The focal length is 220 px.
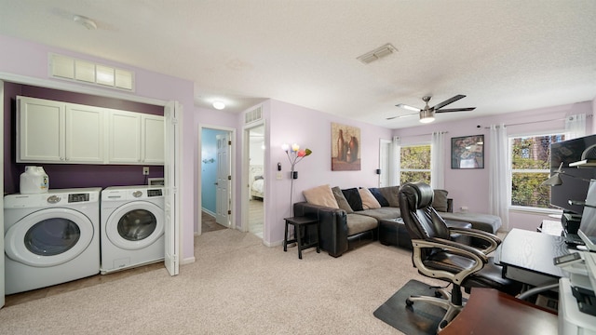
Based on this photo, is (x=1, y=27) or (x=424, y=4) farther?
(x=1, y=27)

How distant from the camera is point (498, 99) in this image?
3514 mm

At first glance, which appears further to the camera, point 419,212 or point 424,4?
point 419,212

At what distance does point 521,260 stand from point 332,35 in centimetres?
213

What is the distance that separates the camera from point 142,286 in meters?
2.35

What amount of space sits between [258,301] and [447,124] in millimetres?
5486

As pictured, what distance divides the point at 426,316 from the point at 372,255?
136 centimetres

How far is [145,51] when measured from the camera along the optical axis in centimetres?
221

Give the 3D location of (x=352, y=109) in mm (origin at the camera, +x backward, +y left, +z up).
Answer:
(-4242, -1066, 1139)

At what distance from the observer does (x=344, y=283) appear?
244cm

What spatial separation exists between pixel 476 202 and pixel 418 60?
157 inches

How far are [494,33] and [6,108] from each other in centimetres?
489

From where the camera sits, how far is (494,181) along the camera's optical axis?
439cm

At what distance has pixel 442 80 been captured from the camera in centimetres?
286

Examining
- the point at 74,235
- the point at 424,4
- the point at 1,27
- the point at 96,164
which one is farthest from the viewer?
the point at 96,164

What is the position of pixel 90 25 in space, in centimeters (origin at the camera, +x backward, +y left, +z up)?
(-179, 171, 117)

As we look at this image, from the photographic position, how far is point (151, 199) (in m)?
2.84

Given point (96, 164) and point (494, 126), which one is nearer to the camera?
point (96, 164)

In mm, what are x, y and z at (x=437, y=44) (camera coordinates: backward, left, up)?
(-2037, -1309, 1160)

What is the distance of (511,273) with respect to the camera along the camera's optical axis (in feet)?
4.60

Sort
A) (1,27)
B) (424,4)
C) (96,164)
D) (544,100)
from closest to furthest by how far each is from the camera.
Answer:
1. (424,4)
2. (1,27)
3. (96,164)
4. (544,100)

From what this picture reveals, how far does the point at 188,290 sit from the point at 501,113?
6127mm

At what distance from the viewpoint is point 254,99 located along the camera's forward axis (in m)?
3.57
